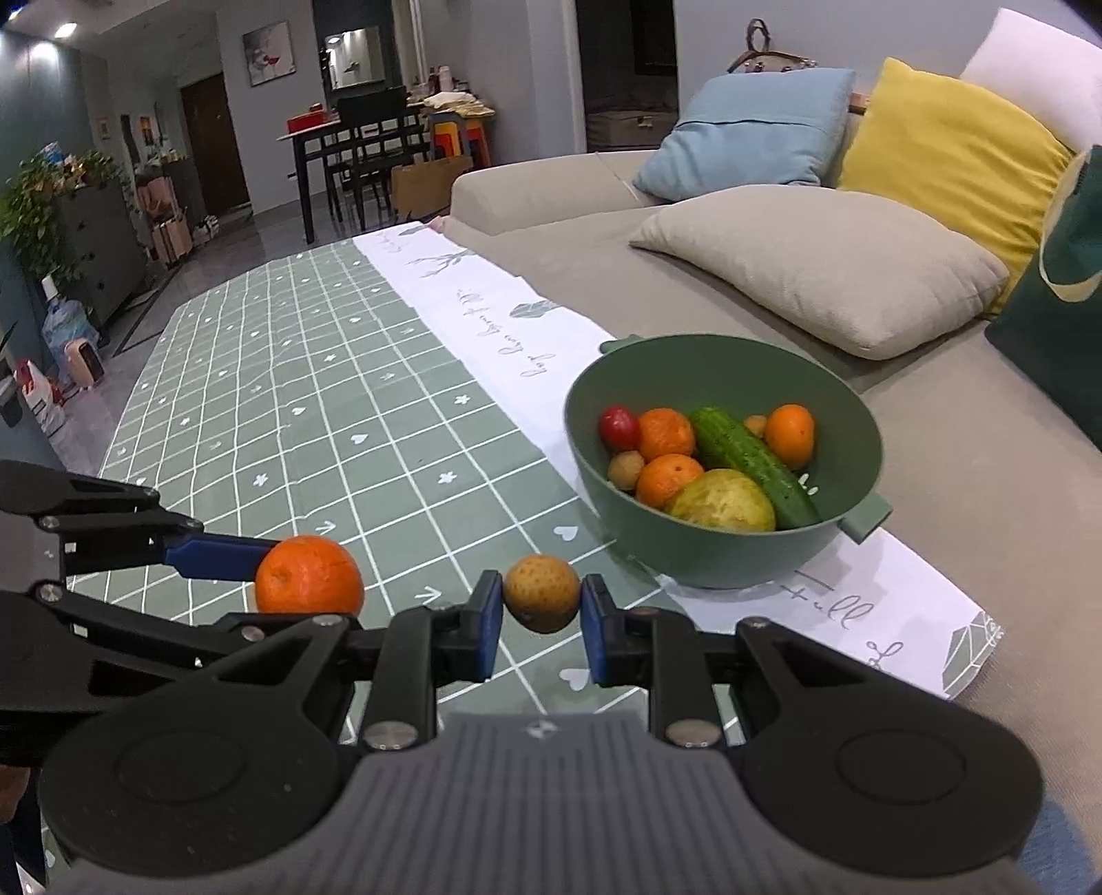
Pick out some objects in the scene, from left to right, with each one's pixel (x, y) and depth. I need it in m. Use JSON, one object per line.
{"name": "orange fruit", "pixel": [309, 574], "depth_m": 0.159}
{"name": "black chair", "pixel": [331, 180], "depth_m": 2.964}
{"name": "black chair", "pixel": [388, 134], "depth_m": 2.642}
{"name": "red fruit", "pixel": [618, 428], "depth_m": 0.335}
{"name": "orange fruit", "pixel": [660, 480], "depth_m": 0.313}
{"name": "orange fruit", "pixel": [663, 431], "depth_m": 0.341}
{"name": "green cucumber", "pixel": [723, 440], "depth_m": 0.328}
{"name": "light blue pillow", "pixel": [741, 129], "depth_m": 0.840}
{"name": "green bowl", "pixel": [743, 377], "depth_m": 0.354}
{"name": "orange fruit", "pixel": [789, 432], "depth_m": 0.308}
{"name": "beige pillow", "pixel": [868, 276], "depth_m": 0.431}

